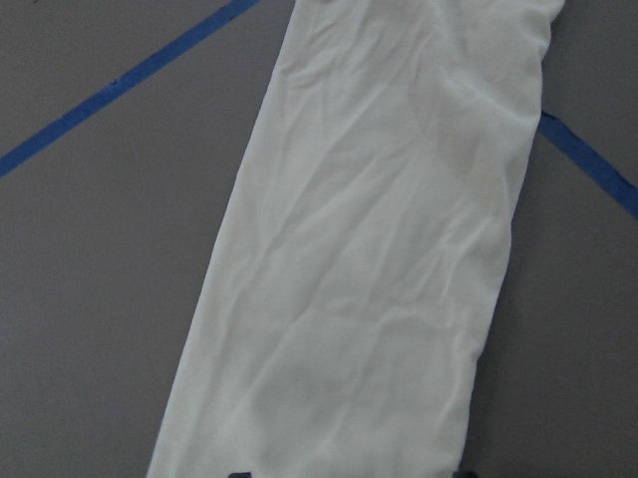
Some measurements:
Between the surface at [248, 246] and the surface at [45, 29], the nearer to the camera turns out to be the surface at [248, 246].
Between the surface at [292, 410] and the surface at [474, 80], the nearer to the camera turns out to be the surface at [292, 410].
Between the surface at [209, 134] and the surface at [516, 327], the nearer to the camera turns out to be the surface at [516, 327].
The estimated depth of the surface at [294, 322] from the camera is 17.7 cm.
